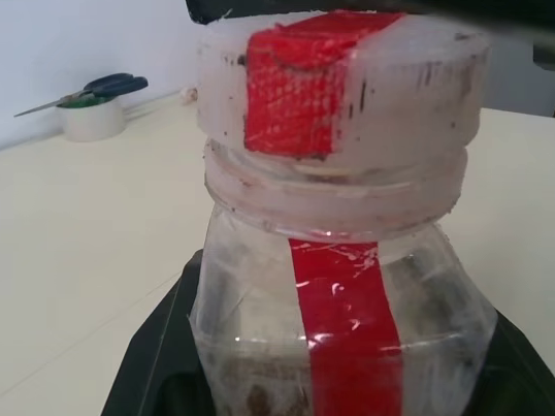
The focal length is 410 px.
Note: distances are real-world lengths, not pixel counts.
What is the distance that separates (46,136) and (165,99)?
207 millimetres

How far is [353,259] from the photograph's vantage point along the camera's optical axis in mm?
62

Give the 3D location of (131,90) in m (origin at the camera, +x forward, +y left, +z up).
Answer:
(0.599, 0.215, 0.173)

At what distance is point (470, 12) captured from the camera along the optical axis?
6.7 centimetres

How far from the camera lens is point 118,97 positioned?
585mm

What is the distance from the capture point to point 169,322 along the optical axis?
0.067 meters

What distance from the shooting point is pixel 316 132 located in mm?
68

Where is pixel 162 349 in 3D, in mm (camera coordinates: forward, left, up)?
(62, 18, -22)

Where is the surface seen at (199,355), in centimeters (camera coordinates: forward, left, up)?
(6.0, 1.2, -2.2)

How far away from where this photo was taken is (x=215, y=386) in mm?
60

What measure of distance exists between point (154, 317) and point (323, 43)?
0.055 metres

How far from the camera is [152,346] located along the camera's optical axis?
0.063 m

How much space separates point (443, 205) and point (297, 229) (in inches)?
0.94

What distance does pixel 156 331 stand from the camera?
0.217 feet

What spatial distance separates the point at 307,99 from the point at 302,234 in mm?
25

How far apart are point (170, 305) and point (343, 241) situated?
0.106 ft

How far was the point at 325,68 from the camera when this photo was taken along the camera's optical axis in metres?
0.070
